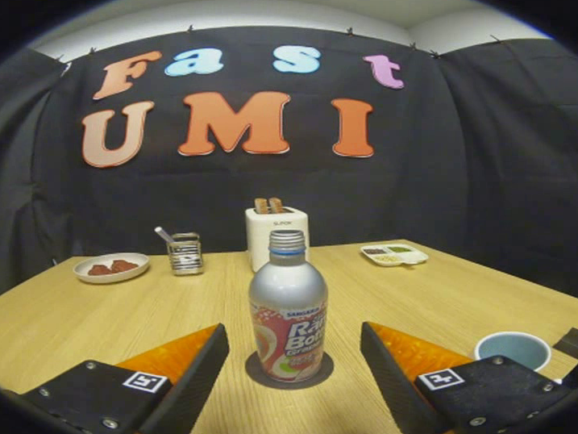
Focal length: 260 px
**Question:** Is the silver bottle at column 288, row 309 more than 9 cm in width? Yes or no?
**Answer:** No

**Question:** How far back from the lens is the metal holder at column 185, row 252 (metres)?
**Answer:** 0.514 m

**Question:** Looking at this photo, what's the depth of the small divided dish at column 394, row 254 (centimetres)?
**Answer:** 60.0 cm

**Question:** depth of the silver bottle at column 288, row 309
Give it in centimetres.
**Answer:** 18.4 cm

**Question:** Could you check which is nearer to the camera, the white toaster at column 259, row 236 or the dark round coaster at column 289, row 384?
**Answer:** The dark round coaster

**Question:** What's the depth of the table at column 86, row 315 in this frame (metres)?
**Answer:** 0.322 m

